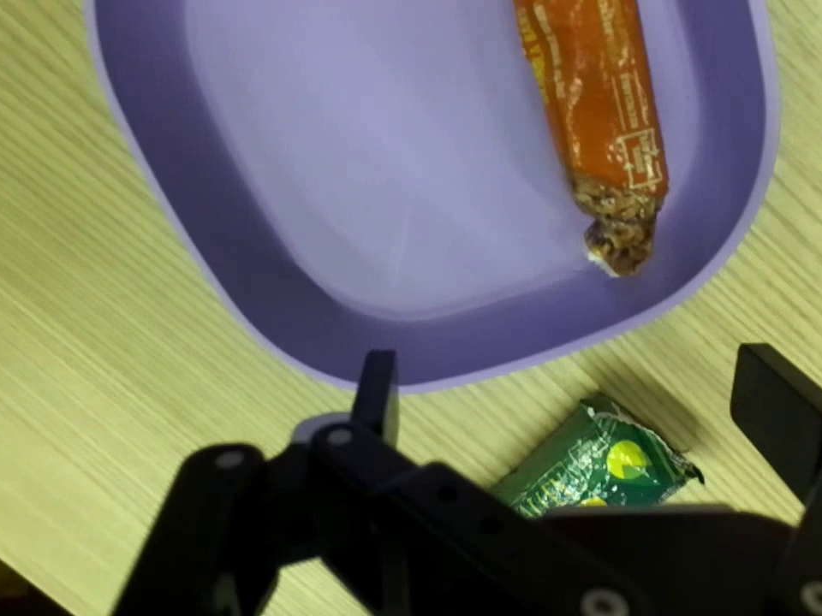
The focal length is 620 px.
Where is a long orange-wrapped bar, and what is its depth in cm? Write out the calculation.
Location: (601, 103)
Endpoints: (554, 141), (657, 122)
Apparent span = √((657 - 554)² + (141 - 122)²) = 105 px
Actual span ≈ 2.9 cm
Depth = focal length × actual span / apparent span = 620 × 2.9 / 105 = 17.1 cm
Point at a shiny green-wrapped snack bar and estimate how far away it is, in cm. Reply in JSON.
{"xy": [592, 463], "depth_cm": 21.8}
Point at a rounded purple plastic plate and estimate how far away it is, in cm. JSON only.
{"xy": [373, 162], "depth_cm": 21.7}
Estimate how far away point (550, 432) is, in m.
0.24
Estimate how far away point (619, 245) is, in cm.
18.8
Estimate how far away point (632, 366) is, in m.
0.23
